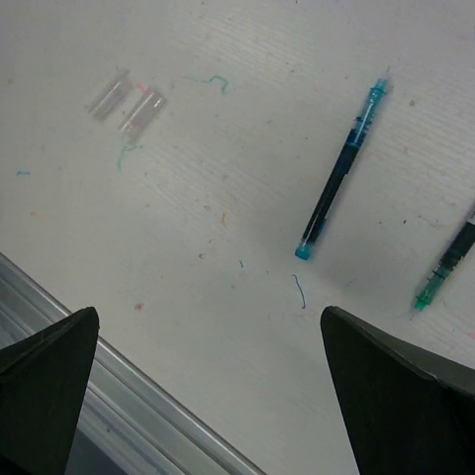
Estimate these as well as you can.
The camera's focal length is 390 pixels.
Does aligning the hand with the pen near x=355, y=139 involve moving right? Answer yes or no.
Yes.
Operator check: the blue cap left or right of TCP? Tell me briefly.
Right, that's it.
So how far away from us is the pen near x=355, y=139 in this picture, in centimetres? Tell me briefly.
Somewhere near 22.9 centimeters.
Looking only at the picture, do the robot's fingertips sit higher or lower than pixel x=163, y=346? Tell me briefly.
In the picture, the robot's fingertips appear higher than pixel x=163, y=346.
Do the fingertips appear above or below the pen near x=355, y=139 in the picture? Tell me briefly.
In the picture, the fingertips are below the pen near x=355, y=139.
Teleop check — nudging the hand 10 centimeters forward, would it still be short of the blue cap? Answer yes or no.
No.
